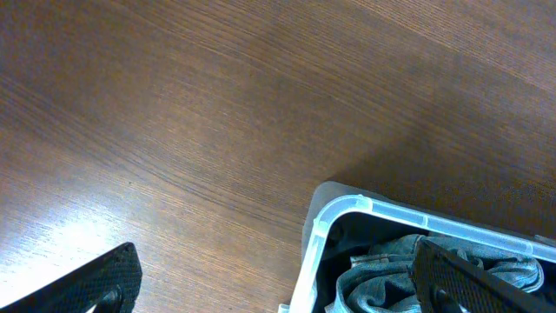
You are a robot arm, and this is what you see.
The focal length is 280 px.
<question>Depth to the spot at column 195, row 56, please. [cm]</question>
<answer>31.5 cm.</answer>
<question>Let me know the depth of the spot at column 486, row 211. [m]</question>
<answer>0.339 m.</answer>
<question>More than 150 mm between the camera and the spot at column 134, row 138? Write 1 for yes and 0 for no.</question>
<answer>1</answer>
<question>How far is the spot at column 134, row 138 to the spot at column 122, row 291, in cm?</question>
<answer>28.0 cm.</answer>
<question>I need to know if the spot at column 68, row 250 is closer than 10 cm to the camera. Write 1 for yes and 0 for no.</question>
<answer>0</answer>
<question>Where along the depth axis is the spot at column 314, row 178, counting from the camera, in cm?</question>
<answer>33.5 cm.</answer>
